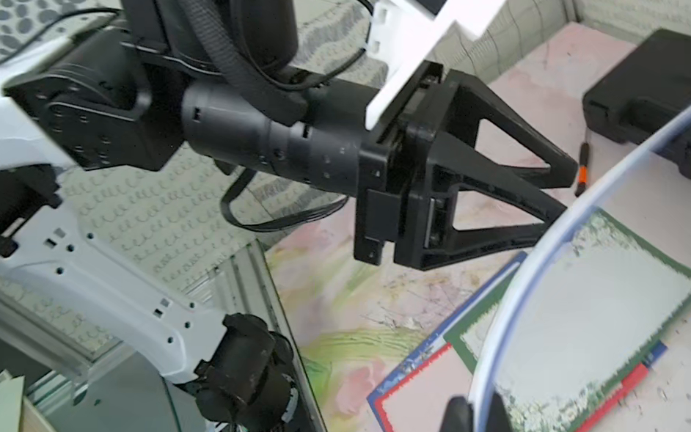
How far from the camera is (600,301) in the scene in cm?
51.7

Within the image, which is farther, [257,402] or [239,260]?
[239,260]

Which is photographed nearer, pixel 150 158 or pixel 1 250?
pixel 150 158

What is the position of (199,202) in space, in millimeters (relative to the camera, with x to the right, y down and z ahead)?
(-212, -28, 846)

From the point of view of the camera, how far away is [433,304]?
641 millimetres

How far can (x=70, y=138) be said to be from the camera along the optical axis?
29.8 centimetres

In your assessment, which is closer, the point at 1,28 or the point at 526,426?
the point at 526,426

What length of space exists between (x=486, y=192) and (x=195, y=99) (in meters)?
0.153

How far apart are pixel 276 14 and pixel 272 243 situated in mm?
705

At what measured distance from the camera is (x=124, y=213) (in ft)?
2.683

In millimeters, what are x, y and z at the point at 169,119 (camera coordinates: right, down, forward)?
(-87, -49, 283)

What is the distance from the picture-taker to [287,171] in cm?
26.7

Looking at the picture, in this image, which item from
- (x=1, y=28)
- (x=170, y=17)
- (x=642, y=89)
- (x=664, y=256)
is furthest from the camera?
(x=1, y=28)

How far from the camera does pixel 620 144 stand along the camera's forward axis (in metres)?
0.626

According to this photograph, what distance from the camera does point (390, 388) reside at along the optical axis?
601 millimetres

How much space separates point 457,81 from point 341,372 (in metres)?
0.464

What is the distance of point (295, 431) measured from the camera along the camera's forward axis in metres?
0.628

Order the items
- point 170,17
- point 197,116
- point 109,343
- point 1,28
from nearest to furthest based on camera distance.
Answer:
point 170,17
point 197,116
point 1,28
point 109,343

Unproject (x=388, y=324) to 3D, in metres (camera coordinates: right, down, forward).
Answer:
(0.061, 0.126, 0.660)

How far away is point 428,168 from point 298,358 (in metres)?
0.526

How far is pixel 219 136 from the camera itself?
271 mm

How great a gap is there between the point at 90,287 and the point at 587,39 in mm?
800

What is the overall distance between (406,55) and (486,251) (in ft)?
0.327
